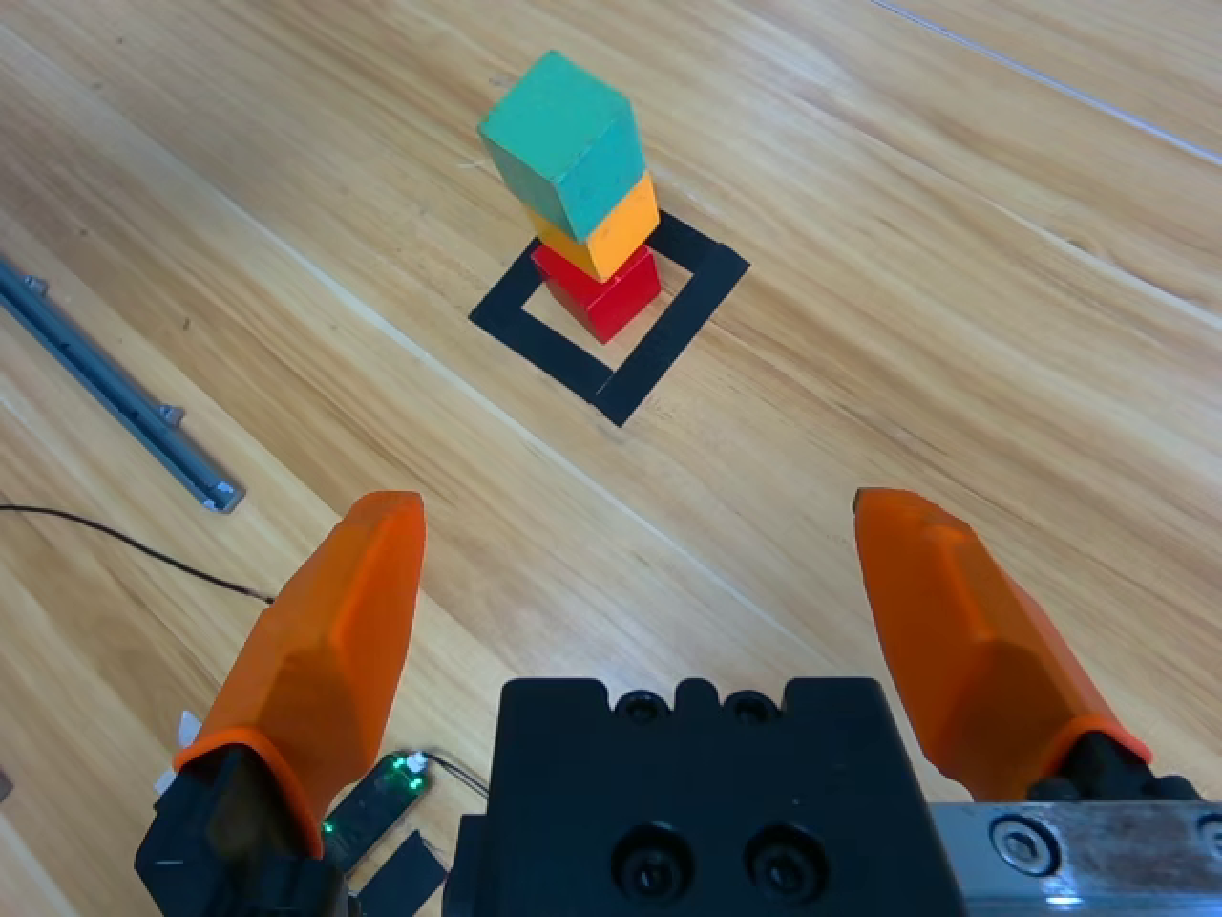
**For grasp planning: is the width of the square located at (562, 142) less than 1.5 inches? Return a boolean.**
False

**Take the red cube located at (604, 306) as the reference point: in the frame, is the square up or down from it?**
up

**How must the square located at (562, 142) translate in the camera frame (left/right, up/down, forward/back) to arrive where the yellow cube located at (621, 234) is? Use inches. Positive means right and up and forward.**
0.8, -0.6, 1.9

